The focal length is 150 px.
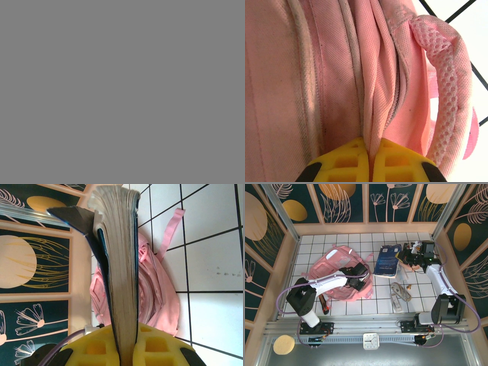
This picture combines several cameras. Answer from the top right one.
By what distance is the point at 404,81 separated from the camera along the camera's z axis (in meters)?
0.099

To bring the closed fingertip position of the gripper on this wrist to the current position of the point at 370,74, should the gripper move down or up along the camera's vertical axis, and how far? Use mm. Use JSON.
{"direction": "up", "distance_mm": 45}

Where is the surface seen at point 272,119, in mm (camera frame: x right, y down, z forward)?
(-64, 19, 102)

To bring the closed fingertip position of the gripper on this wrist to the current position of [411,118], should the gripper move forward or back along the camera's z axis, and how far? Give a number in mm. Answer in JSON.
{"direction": "forward", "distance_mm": 21}

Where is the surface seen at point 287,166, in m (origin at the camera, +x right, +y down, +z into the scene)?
(-0.054, 0.051, 0.103)

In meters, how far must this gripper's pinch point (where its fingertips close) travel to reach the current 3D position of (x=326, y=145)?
0.033

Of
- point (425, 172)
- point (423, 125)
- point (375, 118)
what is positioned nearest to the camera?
point (425, 172)

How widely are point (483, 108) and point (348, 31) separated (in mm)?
147

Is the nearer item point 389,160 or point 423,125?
point 389,160

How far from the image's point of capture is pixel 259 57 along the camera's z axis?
0.342 ft

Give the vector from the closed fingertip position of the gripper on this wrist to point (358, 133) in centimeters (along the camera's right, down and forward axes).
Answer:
(-0.7, -0.5, 1.0)

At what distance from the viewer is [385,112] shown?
8.9 cm

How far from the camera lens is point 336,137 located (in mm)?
108

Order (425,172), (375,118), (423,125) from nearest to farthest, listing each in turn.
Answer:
(425,172), (375,118), (423,125)

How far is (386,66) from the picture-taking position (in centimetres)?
9.5

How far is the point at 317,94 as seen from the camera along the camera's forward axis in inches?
3.84

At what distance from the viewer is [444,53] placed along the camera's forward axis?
9.7cm

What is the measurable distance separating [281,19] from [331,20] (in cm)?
3.4

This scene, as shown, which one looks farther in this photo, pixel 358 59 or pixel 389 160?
pixel 358 59

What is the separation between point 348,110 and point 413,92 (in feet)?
0.160

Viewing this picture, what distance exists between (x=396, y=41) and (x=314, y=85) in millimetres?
61

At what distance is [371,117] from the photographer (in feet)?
0.295

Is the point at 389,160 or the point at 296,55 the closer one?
the point at 389,160

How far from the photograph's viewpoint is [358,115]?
0.332ft

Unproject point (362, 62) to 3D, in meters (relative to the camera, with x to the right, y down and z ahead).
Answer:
(-0.002, -0.018, 0.094)

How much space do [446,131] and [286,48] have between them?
0.384ft

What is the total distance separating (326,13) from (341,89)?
1.98 inches
